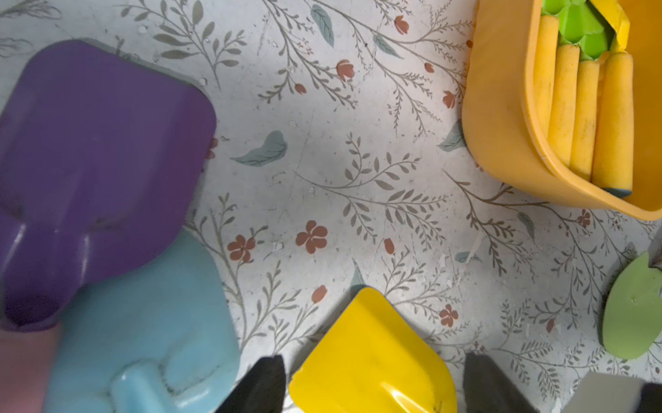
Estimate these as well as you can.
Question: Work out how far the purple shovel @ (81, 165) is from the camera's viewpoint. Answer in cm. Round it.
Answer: Estimated at 13 cm.

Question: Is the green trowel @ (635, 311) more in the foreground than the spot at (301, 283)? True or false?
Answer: False

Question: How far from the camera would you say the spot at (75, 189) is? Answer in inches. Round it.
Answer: I'd say 5 in.

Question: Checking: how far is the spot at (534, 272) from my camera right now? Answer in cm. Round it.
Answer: It's roughly 23 cm from the lens.

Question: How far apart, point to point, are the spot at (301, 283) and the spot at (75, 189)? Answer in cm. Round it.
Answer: 10 cm

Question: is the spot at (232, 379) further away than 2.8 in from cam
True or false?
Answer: True

